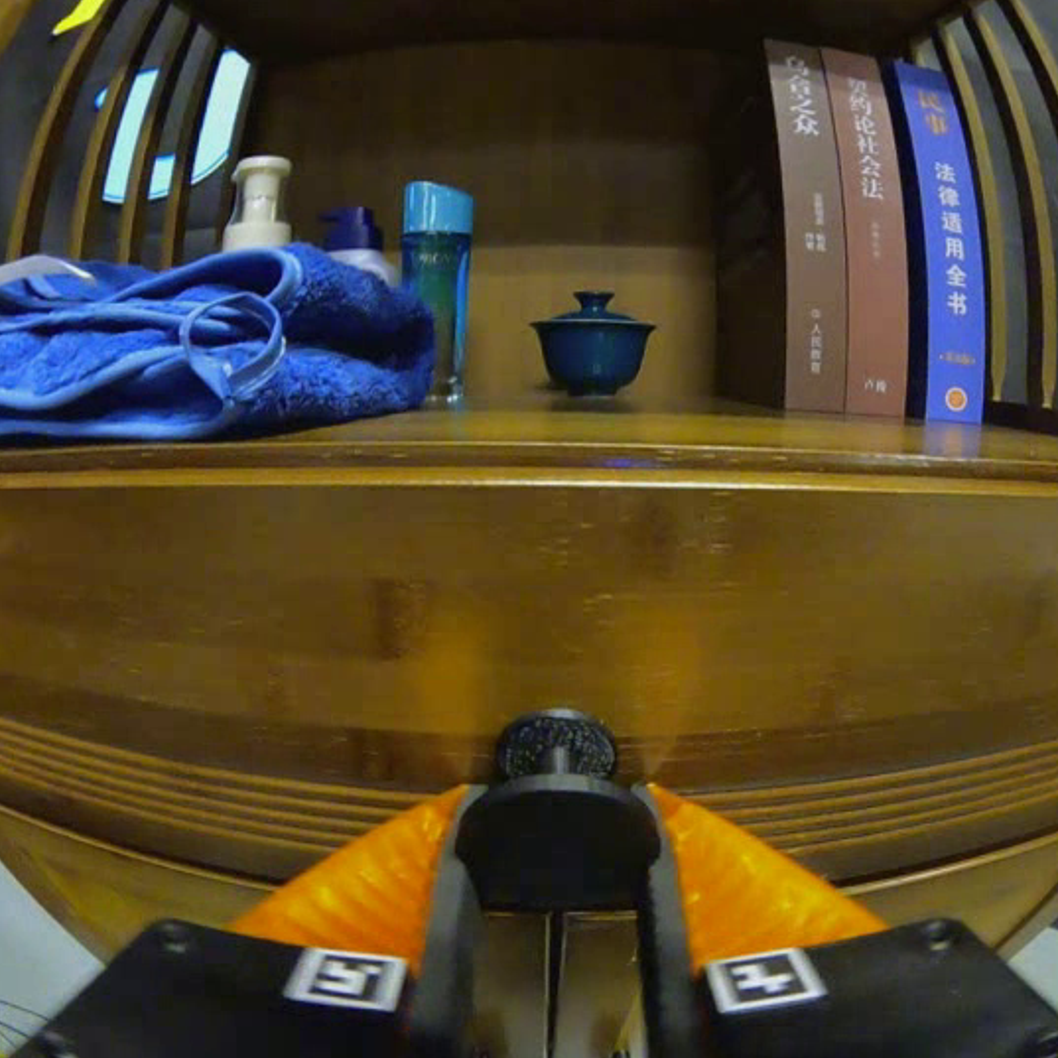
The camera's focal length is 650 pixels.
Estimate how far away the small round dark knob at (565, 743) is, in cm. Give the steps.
True size ≈ 2.6 cm
Edges: (494, 745), (615, 743)
Size in the image = √((615 − 494)² + (745 − 743)²) = 121 px
Depth = focal length × true size ÷ size in the image = 650 × 2.6 ÷ 121 = 14.0 cm
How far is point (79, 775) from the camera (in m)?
0.138
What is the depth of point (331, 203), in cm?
42.1
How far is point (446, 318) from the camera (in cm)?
32.9
